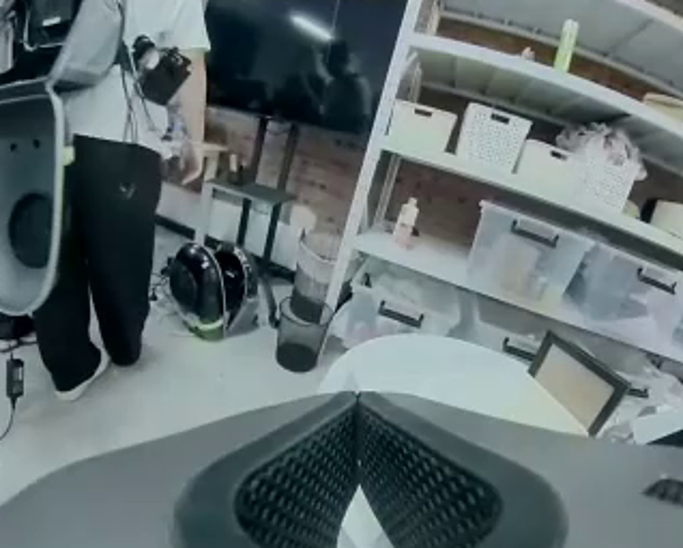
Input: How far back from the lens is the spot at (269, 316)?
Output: The camera is 1.719 meters from the spot at (269, 316).
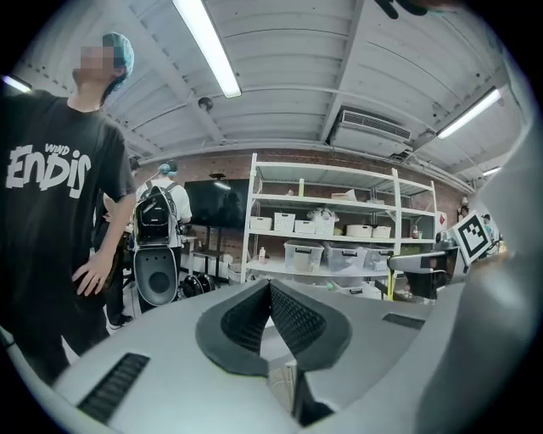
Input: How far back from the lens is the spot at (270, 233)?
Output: The camera is 1.488 meters from the spot at (270, 233).
